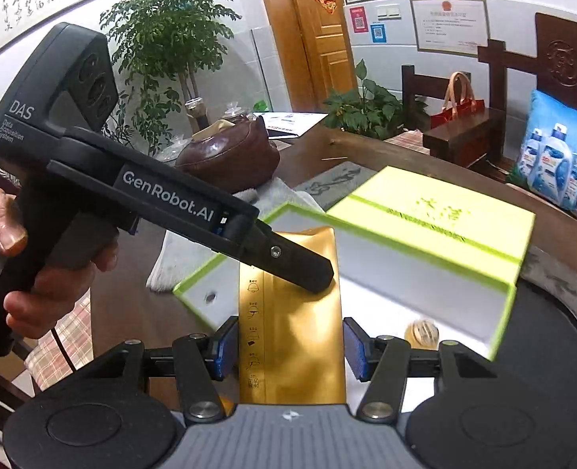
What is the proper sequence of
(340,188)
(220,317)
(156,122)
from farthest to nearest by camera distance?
(156,122)
(340,188)
(220,317)

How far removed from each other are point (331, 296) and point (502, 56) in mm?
1312

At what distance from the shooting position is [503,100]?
906mm

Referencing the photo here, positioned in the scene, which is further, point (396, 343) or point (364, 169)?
point (364, 169)

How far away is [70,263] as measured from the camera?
11.4 centimetres

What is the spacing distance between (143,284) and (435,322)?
0.456 meters

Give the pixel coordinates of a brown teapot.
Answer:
(231,156)

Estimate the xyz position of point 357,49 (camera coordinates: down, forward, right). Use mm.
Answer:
(-1210, 1610, 444)

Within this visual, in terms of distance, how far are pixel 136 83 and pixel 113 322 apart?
1895 millimetres

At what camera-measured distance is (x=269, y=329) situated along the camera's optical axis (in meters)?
0.132

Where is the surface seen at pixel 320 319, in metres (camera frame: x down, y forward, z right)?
(0.039, 0.131, 0.015)

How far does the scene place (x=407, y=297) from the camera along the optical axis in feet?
1.037

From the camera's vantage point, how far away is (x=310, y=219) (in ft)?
1.199

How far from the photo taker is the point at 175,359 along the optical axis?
77 millimetres

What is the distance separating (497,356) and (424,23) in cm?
161.2

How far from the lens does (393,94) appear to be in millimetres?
1576

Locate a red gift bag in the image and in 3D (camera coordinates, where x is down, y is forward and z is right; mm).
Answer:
(456, 104), at (-529, 960, 668)

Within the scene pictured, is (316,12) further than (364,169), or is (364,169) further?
(316,12)

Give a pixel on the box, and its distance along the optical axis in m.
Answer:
[504, 315], 0.184 m

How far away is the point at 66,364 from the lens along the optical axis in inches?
26.67
